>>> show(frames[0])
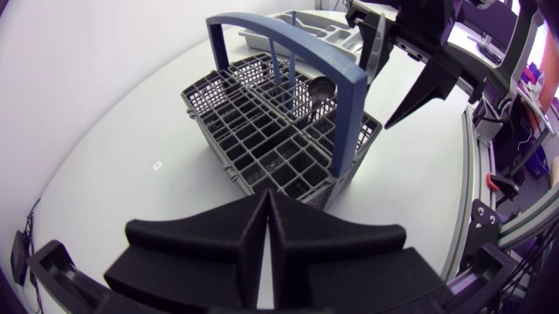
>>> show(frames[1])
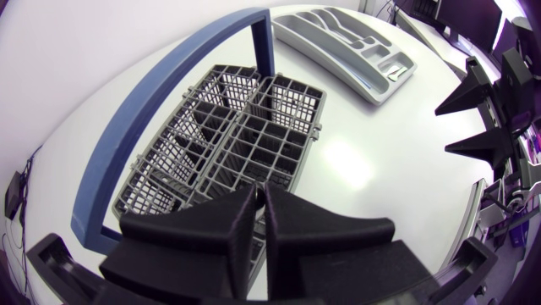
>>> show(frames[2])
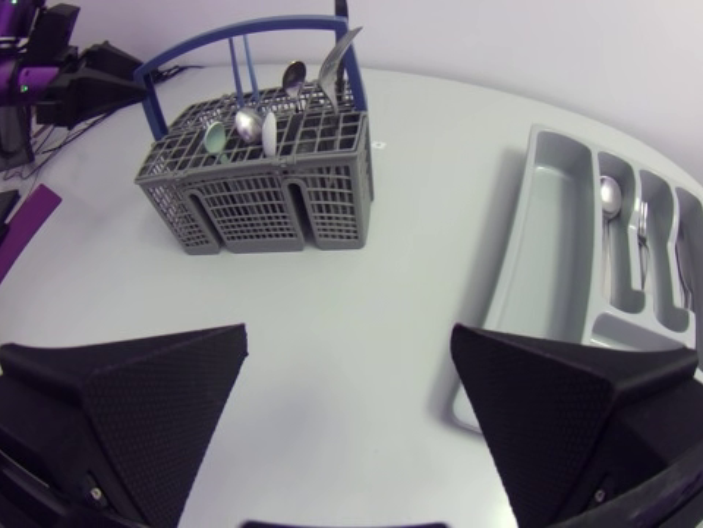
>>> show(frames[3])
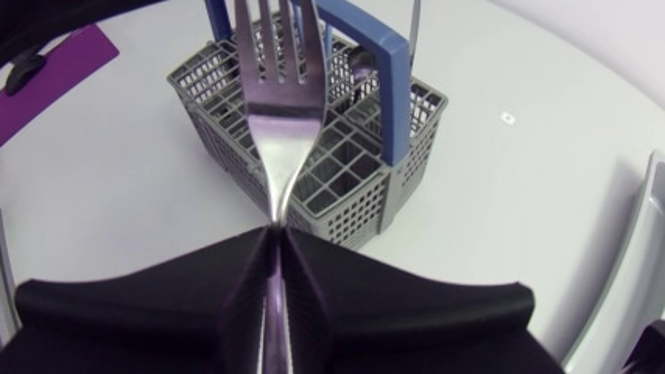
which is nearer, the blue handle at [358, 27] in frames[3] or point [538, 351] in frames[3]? point [538, 351] in frames[3]
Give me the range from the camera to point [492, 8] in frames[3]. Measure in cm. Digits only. 54.1
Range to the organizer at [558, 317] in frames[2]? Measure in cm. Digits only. 26.2
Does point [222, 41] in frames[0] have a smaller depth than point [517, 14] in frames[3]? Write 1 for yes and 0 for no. 1
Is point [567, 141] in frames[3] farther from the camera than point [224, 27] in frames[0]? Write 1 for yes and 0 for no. 0
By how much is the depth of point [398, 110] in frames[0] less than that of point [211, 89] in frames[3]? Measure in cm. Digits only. 15.1
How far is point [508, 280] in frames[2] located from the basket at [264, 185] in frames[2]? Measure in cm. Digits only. 21.8
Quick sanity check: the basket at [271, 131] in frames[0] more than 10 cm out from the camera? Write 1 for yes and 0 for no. 1
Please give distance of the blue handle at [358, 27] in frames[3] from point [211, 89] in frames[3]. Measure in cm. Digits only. 17.4
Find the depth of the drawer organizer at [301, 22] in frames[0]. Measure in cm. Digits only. 64.9
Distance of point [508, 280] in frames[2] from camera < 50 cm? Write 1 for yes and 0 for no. 1
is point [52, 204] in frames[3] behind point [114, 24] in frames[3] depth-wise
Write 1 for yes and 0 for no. 0
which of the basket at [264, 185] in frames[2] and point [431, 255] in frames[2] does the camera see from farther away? point [431, 255] in frames[2]
